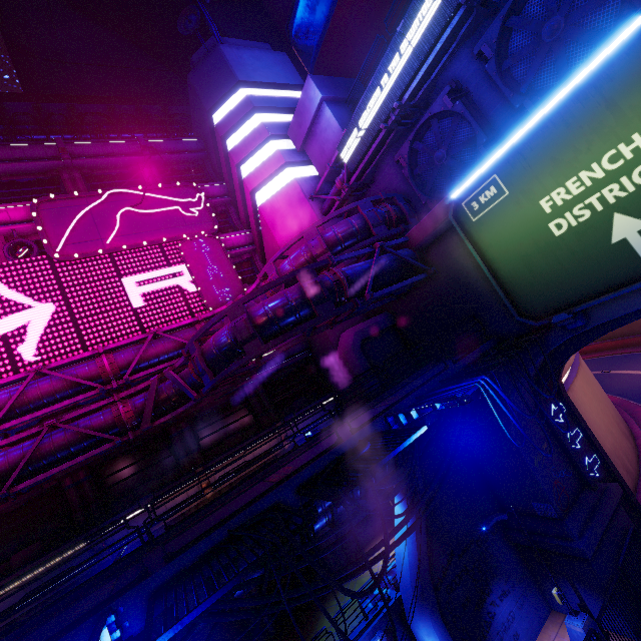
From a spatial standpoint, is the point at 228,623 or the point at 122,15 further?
the point at 122,15

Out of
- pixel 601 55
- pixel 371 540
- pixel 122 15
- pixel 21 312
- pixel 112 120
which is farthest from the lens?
pixel 122 15

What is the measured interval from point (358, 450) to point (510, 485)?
446 inches

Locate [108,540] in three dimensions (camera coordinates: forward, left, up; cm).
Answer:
(1509, 997, -1035)

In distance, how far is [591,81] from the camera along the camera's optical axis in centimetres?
840

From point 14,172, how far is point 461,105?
26.6m

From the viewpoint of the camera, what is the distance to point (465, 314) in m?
14.3

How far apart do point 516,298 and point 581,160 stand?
458cm

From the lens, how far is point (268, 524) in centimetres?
750

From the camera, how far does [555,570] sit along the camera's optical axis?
14.4 meters

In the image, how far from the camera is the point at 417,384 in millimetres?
13195

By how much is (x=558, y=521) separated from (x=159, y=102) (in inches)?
1762

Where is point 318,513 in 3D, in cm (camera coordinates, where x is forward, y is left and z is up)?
(916, 4, -551)

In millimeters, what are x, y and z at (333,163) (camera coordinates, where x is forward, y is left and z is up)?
(19266, -753, 9422)

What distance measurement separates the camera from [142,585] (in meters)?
6.25

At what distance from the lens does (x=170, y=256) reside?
2080 centimetres

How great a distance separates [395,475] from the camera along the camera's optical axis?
11258 millimetres

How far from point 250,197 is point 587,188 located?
1965 cm

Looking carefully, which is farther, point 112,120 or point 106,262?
point 112,120

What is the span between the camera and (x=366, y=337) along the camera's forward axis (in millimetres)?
16641

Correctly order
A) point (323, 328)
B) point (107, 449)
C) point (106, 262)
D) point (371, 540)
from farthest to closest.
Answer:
point (371, 540) > point (106, 262) > point (107, 449) > point (323, 328)

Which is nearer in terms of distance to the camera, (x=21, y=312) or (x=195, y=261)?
(x=21, y=312)

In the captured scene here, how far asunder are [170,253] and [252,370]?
11361 millimetres
